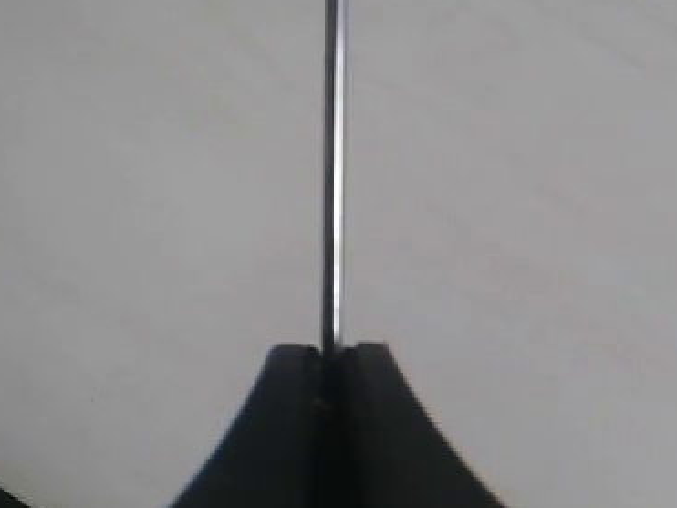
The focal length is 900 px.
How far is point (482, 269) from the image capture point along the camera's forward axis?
1.125 feet

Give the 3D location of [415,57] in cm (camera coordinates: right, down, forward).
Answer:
(2.9, -7.5, 33.8)

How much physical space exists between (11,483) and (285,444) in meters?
0.294

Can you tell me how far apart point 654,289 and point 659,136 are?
0.057m

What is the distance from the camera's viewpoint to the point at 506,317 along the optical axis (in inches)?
13.55

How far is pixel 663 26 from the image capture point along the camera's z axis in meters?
0.335

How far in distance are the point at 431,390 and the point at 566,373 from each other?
0.051 meters

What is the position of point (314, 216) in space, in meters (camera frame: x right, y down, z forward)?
(-0.009, -0.014, 0.343)

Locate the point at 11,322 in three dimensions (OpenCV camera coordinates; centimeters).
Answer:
(-12.5, 2.6, 34.8)

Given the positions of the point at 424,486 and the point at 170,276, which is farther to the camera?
the point at 170,276

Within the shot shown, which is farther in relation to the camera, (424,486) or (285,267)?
(285,267)

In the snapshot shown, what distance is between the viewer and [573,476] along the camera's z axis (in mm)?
348

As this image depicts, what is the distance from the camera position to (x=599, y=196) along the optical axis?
340mm

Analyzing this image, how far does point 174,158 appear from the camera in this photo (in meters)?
0.343

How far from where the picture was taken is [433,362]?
346 millimetres

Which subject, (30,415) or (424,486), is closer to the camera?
(424,486)

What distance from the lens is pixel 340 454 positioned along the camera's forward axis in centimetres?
10.7

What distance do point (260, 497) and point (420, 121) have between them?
270 mm

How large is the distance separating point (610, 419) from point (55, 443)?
0.209m

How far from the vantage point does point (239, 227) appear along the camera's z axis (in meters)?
0.344

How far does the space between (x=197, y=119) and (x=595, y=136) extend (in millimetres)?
151
